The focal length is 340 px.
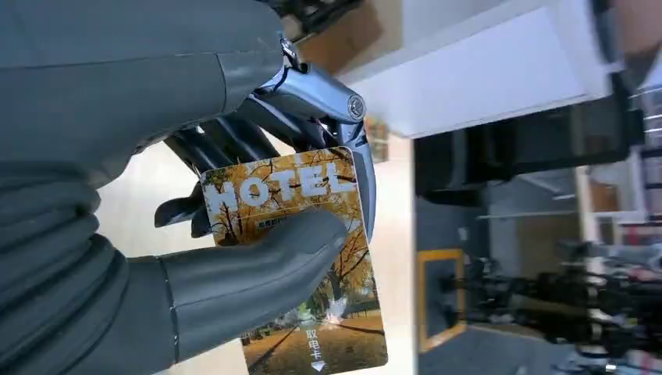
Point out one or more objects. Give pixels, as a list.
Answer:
- card (353,293)

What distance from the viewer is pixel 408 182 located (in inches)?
16.98
